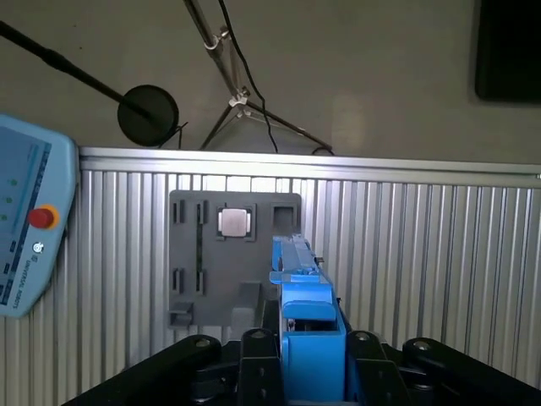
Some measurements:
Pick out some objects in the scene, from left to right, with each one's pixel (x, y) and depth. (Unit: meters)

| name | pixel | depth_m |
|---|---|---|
| black round base stand | [161, 123] | 1.296 |
| metal tripod stand | [215, 44] | 0.584 |
| black rectangular object | [220, 243] | 0.522 |
| silver square chip | [232, 222] | 0.507 |
| black rectangular object | [508, 65] | 1.261 |

